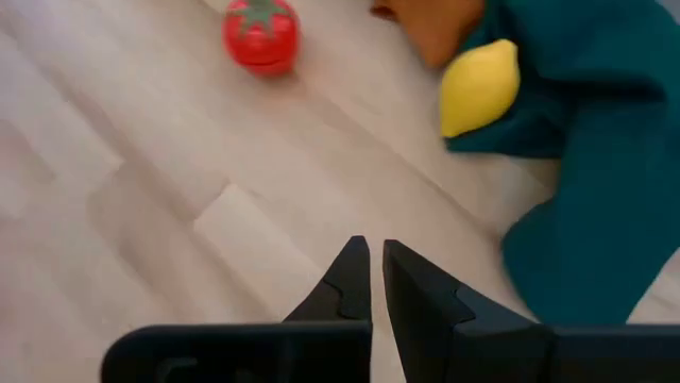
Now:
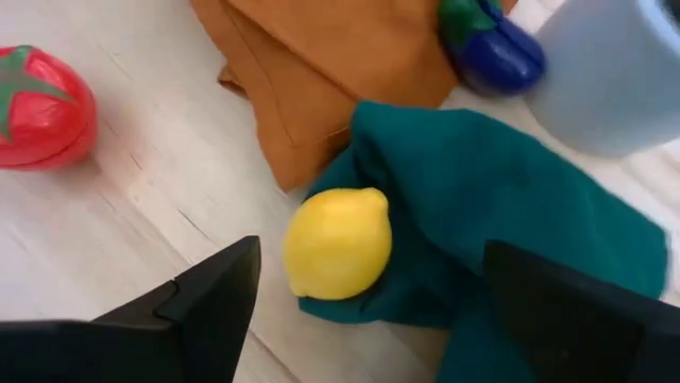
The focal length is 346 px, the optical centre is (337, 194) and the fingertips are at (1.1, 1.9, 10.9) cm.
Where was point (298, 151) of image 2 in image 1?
[441, 39]
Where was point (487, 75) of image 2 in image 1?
out of view
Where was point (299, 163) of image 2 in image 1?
[442, 46]
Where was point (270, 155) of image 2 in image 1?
[420, 48]
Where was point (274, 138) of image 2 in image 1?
[422, 34]
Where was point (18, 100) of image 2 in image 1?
[272, 19]
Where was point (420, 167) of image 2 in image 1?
[540, 15]
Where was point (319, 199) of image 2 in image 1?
[463, 58]
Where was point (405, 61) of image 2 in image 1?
out of view
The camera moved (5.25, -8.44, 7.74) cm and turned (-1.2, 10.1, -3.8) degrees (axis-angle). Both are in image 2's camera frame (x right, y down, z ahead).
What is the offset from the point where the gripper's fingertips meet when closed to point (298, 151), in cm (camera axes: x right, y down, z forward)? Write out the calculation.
Match in image 1: (441, 39)
Lens distortion: small
With the camera's turn undone = (441, 39) rotated by (1.2, -10.1, 3.8) degrees = (388, 41)
Shift in y = 41 - 151 = -110 px
Pixels from centre = 41 - 194 = -153 px
Depth = (focal length × move down - pixels from centre × move ahead) / shift = (346 × (-8.44) - (-153) × 7.74) / (-110) = (-2920.24 - (-1184.22)) / (-110) = -1736.02 / (-110) = 15.8 cm
Right of the camera = (x - centre x) × depth / focal length = (298 - 337) × 15.8 / 346 = -1.8 cm
Down from the camera = (y - centre y) × depth / focal length = (151 - 194) × 15.8 / 346 = -2.0 cm
From the fingertips = (right, down, depth) - fingertips = (-1.8, -2.0, 15.8) - (1.1, 1.9, 10.9) = (-2.9, -3.9, 4.9) cm
If I closed now, would that point be between the fingertips? no
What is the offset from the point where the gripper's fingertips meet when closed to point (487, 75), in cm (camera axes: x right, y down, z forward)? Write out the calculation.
Match in image 1: out of view, so can't triangulate
Estimated depth ≈ 17.5 cm
Right of the camera = (x - centre x) × depth / focal length = (487 - 337) × 17.5 / 346 = 7.6 cm
Down from the camera = (y - centre y) × depth / focal length = (75 - 194) × 17.5 / 346 = -6.0 cm
From the fingertips = (right, down, depth) - fingertips = (7.6, -6.0, 17.5) - (1.1, 1.9, 10.9) = (6.5, -7.9, 6.6) cm
If I closed now, would that point be between the fingertips? no
